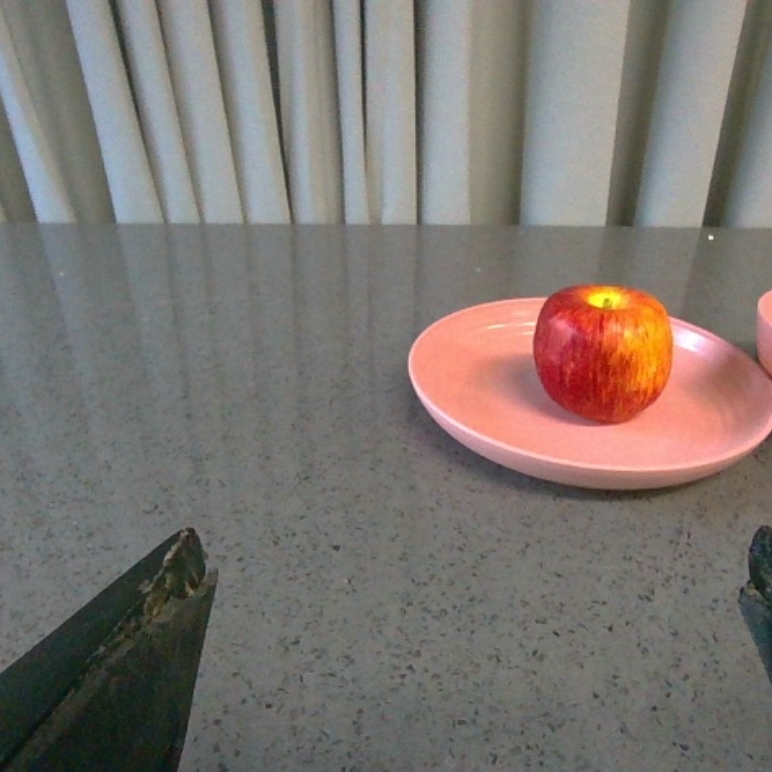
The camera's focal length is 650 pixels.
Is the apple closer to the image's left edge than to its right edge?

No

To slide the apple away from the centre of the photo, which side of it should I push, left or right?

Left

